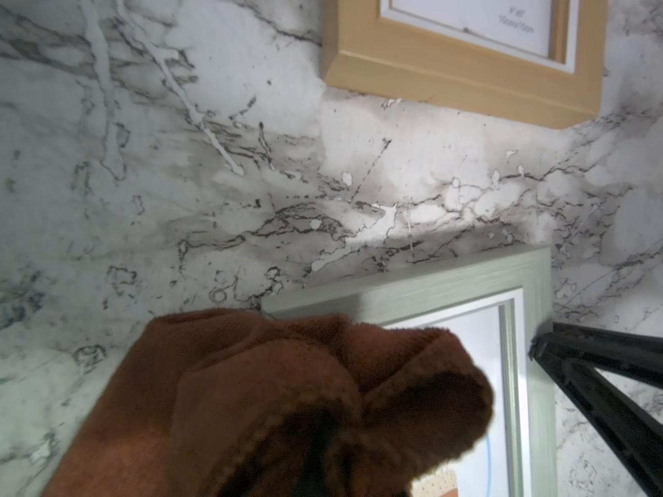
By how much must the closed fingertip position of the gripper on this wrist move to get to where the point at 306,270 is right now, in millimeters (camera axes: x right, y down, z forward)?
(-14, -43, 25)

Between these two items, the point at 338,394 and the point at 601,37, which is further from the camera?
the point at 601,37

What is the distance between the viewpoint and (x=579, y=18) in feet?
0.42

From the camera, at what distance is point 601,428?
0.12 meters

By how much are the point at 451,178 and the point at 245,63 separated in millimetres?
101

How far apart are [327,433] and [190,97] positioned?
111 millimetres

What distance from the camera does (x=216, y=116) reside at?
0.343 ft

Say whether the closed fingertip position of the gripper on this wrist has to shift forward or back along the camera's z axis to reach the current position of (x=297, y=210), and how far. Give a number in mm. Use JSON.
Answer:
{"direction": "forward", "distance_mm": 22}

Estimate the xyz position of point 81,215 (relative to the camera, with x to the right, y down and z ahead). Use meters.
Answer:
(-0.083, -0.010, 0.096)

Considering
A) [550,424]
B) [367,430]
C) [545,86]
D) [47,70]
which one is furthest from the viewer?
[550,424]

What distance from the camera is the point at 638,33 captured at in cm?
16.3

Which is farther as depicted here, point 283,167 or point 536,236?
point 536,236

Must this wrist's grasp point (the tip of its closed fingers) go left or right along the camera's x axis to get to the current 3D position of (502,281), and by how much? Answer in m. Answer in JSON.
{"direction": "right", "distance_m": 0.078}

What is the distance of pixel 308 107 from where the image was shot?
11.4 cm

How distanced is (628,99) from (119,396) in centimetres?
29.3

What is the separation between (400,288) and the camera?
11.7 cm

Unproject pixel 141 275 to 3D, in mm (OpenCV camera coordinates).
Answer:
(-68, 9, 103)

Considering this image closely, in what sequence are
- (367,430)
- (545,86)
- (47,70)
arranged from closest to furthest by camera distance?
(367,430)
(47,70)
(545,86)

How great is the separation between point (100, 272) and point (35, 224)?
22 millimetres

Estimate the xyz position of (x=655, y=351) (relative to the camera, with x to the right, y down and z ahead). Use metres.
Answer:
(0.135, 0.040, 0.110)

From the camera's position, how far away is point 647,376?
109mm

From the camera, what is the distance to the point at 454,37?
0.360 ft

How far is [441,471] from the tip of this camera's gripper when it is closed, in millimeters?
91

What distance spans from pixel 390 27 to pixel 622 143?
6.92 inches

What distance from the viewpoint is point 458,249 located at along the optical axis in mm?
140

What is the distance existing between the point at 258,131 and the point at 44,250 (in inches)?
3.14
